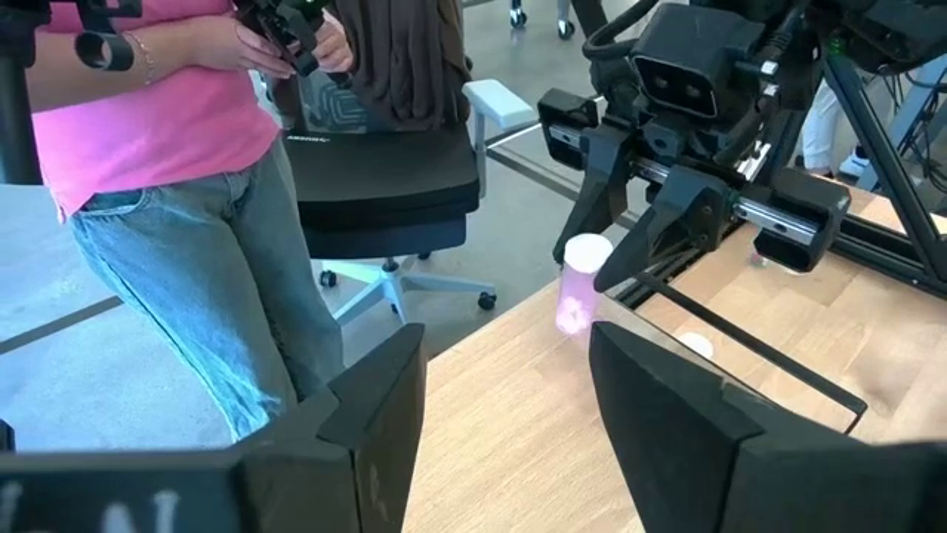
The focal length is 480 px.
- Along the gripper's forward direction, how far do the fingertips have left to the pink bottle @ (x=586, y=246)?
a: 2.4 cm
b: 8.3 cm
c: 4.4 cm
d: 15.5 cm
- d
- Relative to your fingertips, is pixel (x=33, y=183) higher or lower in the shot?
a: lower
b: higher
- b
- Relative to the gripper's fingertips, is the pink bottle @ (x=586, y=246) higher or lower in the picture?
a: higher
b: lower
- a
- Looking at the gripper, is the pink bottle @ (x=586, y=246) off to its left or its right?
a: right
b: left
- a
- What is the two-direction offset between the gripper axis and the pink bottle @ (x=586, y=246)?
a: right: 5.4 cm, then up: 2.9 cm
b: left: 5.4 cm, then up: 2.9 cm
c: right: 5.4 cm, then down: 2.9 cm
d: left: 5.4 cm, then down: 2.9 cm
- c
